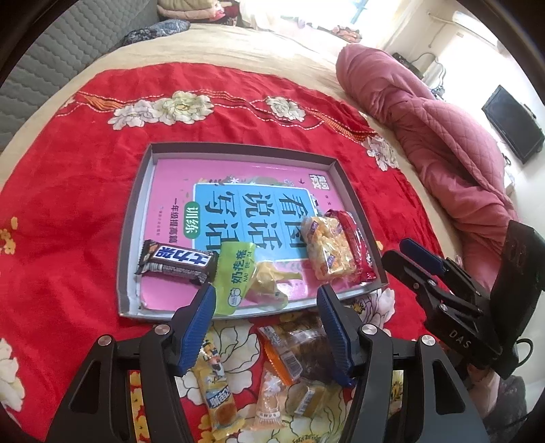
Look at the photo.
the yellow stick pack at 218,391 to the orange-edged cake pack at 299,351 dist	8.5 cm
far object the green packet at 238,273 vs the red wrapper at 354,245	the red wrapper
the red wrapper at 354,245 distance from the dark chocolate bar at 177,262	20.9 cm
